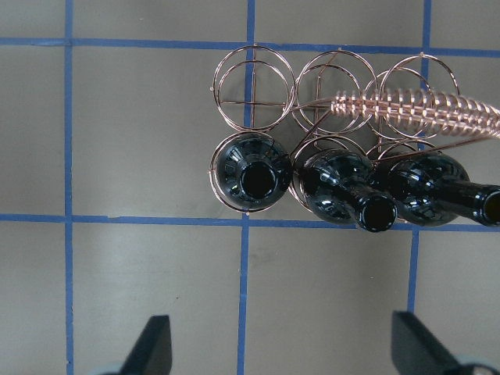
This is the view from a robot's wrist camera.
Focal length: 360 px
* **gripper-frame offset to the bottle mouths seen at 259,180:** 7 mm left, 56 mm up and 89 mm forward
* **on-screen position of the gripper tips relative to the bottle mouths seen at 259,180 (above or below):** below
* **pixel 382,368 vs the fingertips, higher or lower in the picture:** lower
